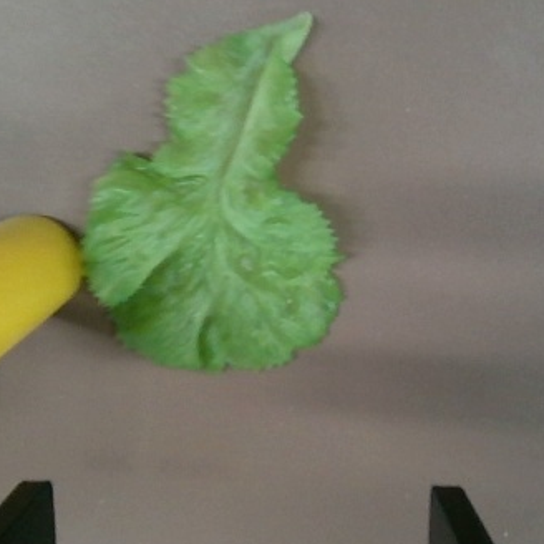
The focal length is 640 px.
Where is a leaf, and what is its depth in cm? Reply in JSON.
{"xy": [209, 259], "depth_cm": 29.4}
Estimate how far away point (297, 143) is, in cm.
29.3
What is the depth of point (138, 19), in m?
0.281
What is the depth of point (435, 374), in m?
0.318
